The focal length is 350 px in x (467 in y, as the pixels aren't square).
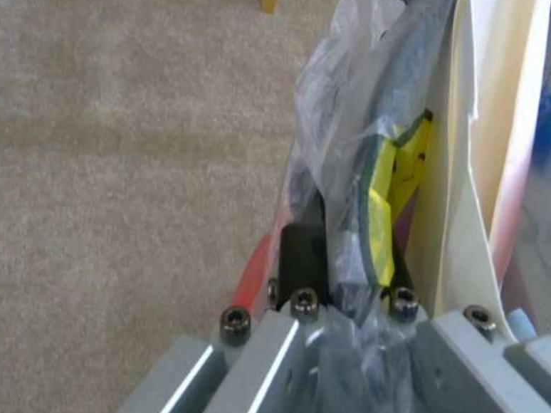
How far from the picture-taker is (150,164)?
500 millimetres

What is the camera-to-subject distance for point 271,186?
53.2 cm

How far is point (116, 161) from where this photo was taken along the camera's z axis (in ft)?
1.608

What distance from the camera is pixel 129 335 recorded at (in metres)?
0.399

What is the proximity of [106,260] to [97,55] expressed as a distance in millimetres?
274

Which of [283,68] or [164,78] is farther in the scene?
[283,68]

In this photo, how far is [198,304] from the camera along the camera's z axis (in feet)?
1.411

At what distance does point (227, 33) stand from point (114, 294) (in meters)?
0.413

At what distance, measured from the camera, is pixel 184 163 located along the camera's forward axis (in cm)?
51.3

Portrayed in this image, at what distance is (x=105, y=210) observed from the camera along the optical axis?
0.456m

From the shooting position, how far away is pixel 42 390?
14.16 inches

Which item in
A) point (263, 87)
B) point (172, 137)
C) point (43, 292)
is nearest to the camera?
point (43, 292)

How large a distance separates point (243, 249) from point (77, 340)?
203 mm

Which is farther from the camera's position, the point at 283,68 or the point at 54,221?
the point at 283,68

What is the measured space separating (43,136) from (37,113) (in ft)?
0.107

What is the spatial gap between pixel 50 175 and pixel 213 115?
0.228 m

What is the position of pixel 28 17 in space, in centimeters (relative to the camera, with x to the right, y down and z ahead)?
(-38.4, -22.1, 57.2)

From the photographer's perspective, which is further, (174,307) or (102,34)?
(102,34)

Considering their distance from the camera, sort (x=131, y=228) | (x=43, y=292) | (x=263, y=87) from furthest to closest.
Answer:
(x=263, y=87), (x=131, y=228), (x=43, y=292)

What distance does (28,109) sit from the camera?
49.5cm

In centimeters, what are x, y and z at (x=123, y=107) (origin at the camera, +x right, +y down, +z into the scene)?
(-22.3, -10.9, 53.1)

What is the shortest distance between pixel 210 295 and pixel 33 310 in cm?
18.7

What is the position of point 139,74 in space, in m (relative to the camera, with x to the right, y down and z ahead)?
(-0.213, -0.156, 0.567)
